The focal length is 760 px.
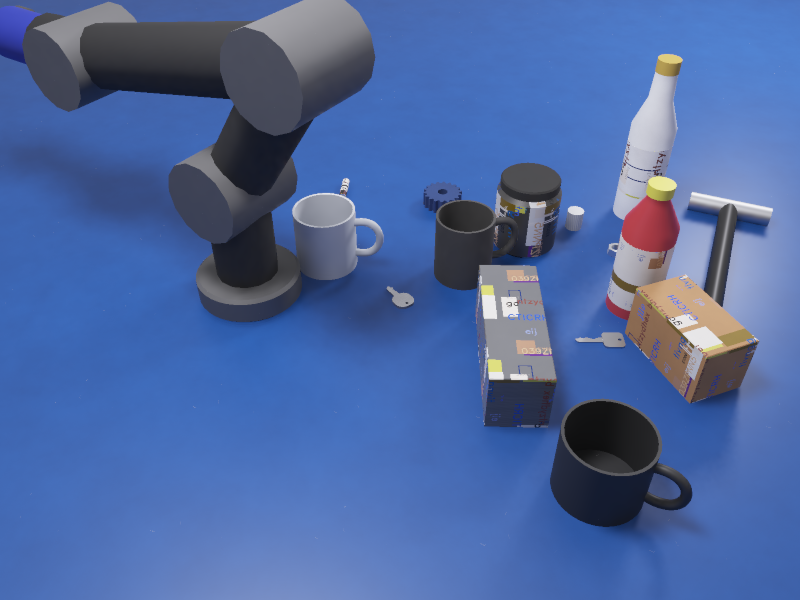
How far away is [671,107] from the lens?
0.990m

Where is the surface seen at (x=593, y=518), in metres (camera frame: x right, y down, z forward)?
(0.179, 0.202, 0.700)

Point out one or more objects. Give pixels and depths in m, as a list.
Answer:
- bottle (649, 137): 1.003 m
- mug (467, 247): 0.927 m

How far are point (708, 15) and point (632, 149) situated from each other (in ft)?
3.007

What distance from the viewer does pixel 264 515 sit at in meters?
0.714

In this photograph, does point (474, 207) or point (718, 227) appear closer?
point (474, 207)

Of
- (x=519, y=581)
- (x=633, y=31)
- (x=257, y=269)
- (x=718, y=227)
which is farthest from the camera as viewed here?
(x=633, y=31)

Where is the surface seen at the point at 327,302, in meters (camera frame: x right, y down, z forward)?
(-0.091, 0.003, 0.952)

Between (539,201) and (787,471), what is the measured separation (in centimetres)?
41.8

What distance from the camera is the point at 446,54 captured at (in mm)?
1556

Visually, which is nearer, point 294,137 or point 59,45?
point 294,137

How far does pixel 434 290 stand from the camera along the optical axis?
97.1 centimetres

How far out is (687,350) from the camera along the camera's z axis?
80.3 cm

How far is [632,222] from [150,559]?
0.611 m

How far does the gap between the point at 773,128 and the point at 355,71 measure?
3.019 feet

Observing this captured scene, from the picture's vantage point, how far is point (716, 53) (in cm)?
156.2

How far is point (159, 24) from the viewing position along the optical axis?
31.58 inches

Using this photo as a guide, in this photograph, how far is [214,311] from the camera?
921 millimetres
